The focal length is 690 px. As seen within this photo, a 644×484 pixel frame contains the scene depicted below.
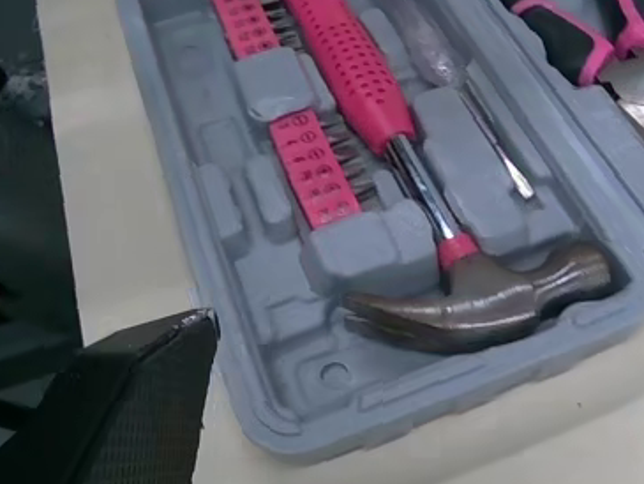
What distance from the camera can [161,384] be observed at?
8.1 cm

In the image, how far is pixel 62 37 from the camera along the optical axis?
0.30 meters

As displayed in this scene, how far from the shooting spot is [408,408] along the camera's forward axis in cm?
17.9

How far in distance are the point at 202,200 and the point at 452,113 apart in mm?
88

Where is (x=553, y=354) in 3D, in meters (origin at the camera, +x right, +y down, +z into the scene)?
(0.062, 0.030, 0.182)

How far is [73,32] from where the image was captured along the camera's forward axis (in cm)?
30.5

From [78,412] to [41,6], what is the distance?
29.1cm

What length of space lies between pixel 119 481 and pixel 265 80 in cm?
19.5

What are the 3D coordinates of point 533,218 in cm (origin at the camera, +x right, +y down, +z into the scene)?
(6.7, -0.8, 21.3)

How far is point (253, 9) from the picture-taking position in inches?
10.74

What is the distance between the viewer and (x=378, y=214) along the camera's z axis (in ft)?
0.69

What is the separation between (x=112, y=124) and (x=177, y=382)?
0.676 feet

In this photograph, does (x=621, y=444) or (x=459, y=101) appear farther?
(x=459, y=101)

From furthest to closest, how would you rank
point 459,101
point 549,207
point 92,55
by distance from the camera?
1. point 92,55
2. point 459,101
3. point 549,207

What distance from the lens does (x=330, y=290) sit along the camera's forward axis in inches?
8.17

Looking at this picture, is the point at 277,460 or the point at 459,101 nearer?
the point at 277,460

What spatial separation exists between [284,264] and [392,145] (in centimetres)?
5.3

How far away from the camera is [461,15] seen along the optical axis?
0.25 m

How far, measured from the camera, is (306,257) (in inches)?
8.38

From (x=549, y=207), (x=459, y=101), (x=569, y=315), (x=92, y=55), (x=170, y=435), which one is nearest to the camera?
(x=170, y=435)

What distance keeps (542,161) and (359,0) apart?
0.11 m

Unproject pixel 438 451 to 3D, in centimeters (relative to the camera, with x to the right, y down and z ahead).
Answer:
(3.3, 5.9, 19.3)

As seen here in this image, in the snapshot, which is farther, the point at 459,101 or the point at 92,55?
the point at 92,55
